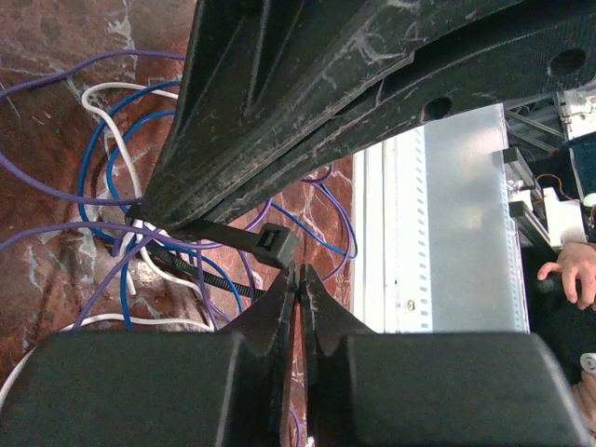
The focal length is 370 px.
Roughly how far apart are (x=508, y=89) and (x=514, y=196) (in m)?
0.69

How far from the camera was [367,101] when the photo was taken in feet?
0.29

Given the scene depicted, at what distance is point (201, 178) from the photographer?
0.09m

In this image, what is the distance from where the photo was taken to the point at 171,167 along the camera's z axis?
9.3 centimetres

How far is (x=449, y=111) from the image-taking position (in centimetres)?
10.0

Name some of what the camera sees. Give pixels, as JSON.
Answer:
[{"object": "wires", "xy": [113, 223]}]

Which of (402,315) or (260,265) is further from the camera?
(402,315)

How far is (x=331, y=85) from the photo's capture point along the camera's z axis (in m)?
0.08

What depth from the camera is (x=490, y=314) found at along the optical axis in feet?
1.56

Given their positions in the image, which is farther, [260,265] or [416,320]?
[416,320]

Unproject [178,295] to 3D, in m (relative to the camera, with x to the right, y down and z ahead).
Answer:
(-0.053, 0.031, 0.158)

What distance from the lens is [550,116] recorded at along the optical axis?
267.2 cm

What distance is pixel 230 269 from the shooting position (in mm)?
182

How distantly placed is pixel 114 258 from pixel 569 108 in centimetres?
305.2

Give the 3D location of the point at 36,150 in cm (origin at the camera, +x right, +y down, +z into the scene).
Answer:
(-9.2, -2.6, 12.6)

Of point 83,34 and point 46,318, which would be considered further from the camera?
point 83,34

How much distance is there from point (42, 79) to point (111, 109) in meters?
0.02

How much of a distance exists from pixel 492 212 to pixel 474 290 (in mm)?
177
